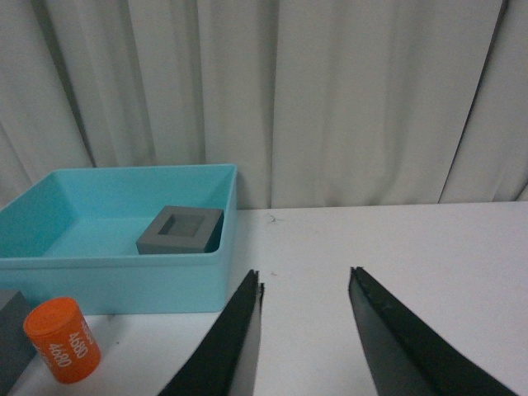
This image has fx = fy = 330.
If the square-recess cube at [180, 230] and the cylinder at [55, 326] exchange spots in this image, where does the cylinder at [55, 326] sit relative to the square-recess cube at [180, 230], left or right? right
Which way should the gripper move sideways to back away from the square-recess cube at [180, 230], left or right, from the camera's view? right
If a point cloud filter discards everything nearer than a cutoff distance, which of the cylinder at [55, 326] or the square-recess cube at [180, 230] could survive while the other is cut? the square-recess cube
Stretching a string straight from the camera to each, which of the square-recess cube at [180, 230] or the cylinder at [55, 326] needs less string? the cylinder
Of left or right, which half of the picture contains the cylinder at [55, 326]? left
